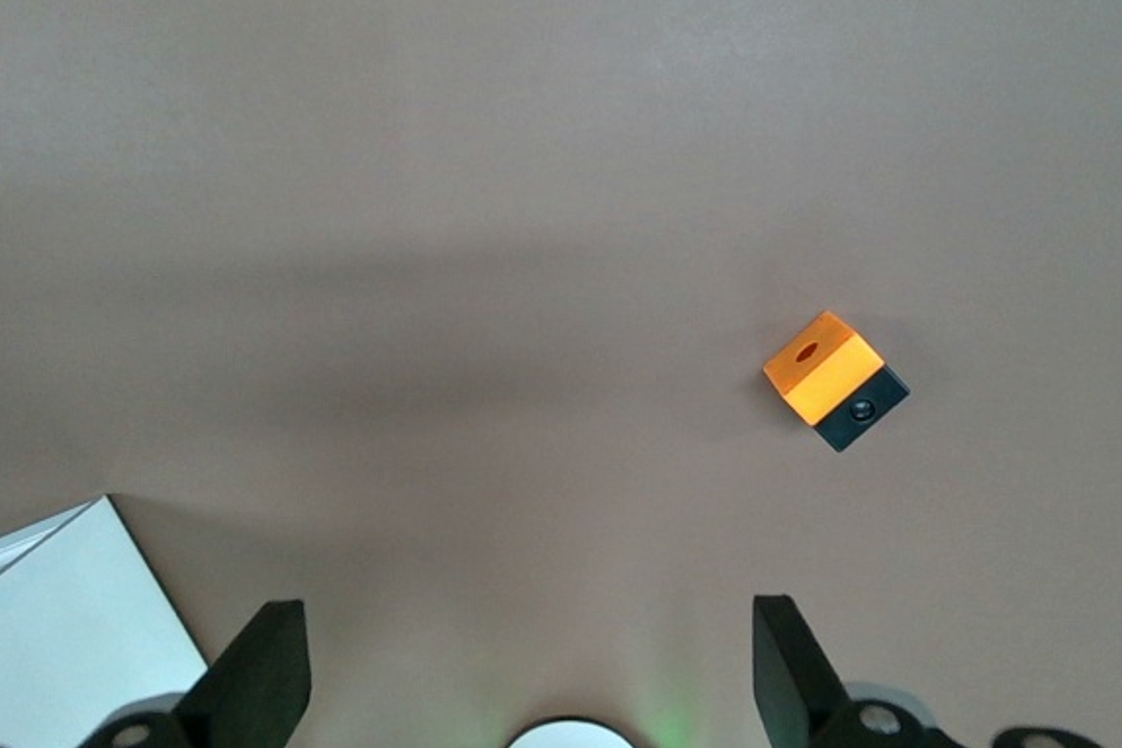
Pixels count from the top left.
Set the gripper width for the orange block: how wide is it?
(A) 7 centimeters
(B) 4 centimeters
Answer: A
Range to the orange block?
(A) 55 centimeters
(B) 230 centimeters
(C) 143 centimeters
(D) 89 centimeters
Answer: A
